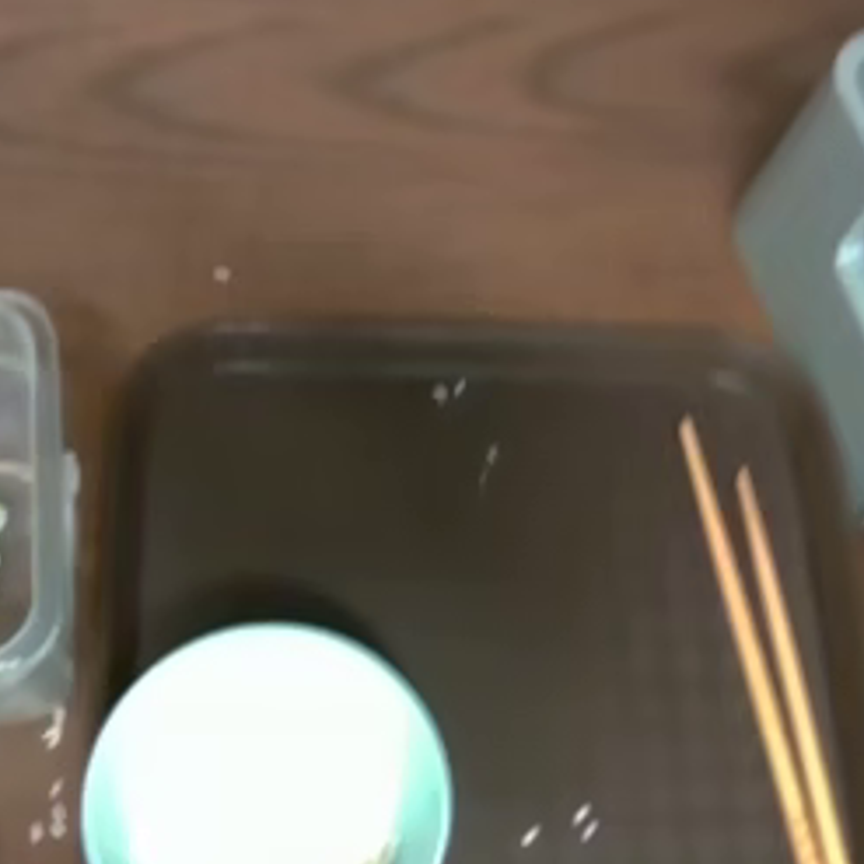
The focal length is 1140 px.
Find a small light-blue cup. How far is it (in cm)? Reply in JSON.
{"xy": [278, 652], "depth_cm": 40.0}
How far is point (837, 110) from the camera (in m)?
0.439
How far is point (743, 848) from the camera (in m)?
0.427
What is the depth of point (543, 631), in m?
0.450
